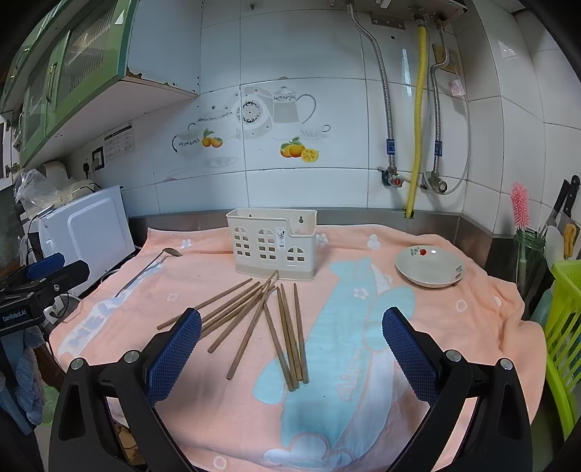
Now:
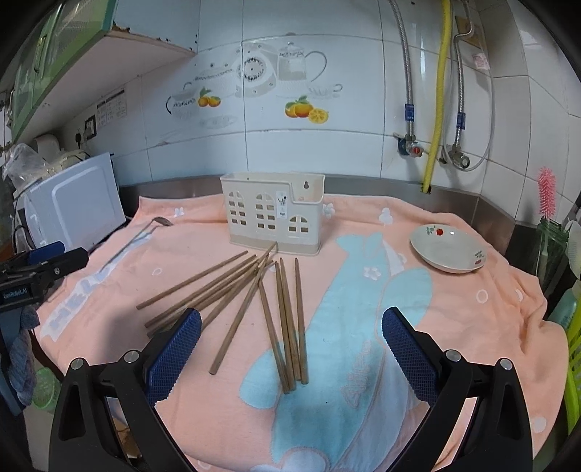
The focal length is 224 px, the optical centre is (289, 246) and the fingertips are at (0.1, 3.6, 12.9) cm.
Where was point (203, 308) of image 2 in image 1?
[217, 326]
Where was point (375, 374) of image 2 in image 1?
[364, 374]
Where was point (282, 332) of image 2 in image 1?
[285, 343]
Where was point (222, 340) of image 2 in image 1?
[235, 352]
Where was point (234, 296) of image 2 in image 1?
[243, 316]
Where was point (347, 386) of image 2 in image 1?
[341, 384]
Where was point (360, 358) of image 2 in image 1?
[351, 362]
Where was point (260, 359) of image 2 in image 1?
[269, 365]
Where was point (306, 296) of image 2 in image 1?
[304, 314]
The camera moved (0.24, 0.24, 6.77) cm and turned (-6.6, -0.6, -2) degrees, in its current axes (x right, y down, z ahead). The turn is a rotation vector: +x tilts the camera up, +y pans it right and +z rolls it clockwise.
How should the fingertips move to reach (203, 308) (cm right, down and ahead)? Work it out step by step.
Match in image 1: (217, 326)
Lens distortion: small
Without the rotation = (217, 326) rotated by (6.6, 0.6, 2) degrees = (220, 295)
Parallax in x = 220 − 203 = 17 px
Pixels from centre = 220 − 289 = -69 px
Depth = (focal length × move right − pixels from centre × move ahead) / parallax = (224 × 0.24 − (-69) × 6.77) / 17 = (53.76 − (-467.13)) / 17 = 520.89 / 17 = 30.6 cm
Right of the camera ≈ -12.8 cm
Down from the camera ≈ 9.1 cm
Offset = (right, down, depth) − fingertips = (-12.8, 9.1, 30.6) − (0.1, 3.6, 12.9) = (-12.9, 5.5, 17.7) cm
Between the fingers? no
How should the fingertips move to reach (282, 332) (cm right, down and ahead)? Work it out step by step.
Match in image 1: (285, 343)
Lens distortion: too large to triangulate
Depth ≈ 27.6 cm
Right of the camera ≈ -0.9 cm
Down from the camera ≈ 11.0 cm
Offset = (right, down, depth) − fingertips = (-0.9, 11.0, 27.6) − (0.1, 3.6, 12.9) = (-1.0, 7.4, 14.7) cm
Between the fingers? no
